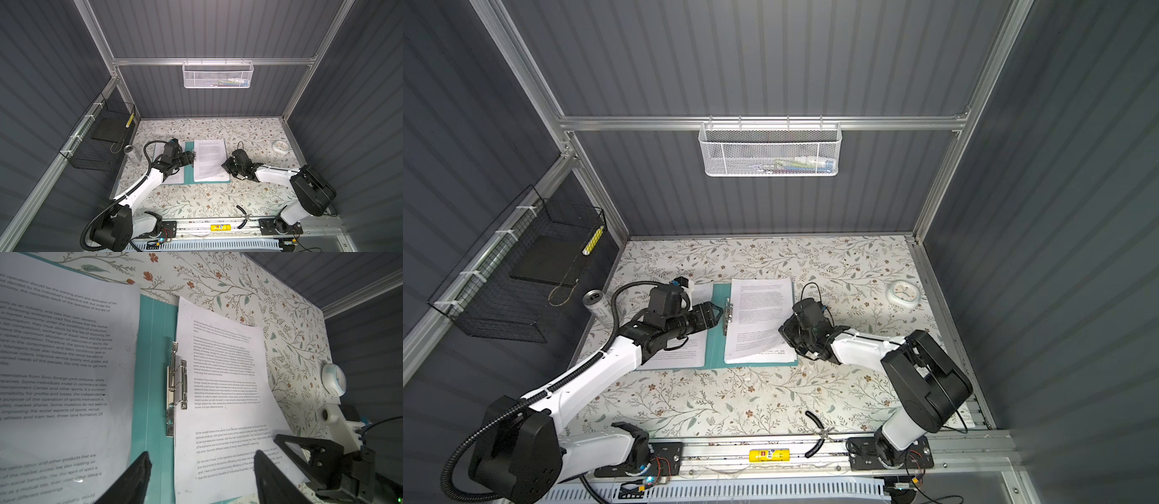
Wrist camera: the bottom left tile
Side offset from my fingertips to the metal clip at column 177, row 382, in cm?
About 3cm left, I think.
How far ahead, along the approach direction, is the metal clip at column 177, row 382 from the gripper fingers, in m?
Roughly 0.13m.
